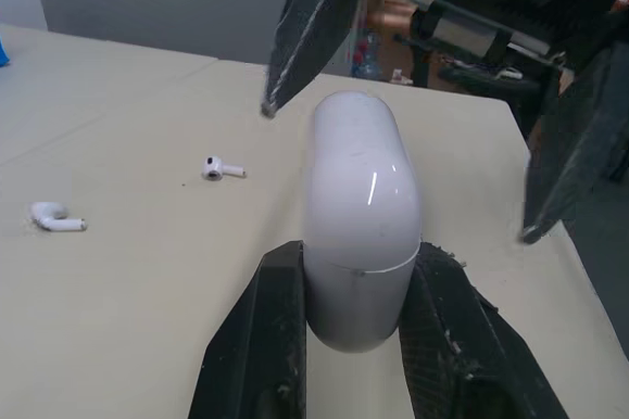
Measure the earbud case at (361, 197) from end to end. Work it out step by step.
Physical size ≈ 5.2 cm
Edges: (361, 92), (361, 351)
Apparent size = 351 - 92 = 259 px
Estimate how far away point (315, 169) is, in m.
0.07
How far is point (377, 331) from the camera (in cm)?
7.9
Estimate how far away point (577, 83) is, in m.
0.10
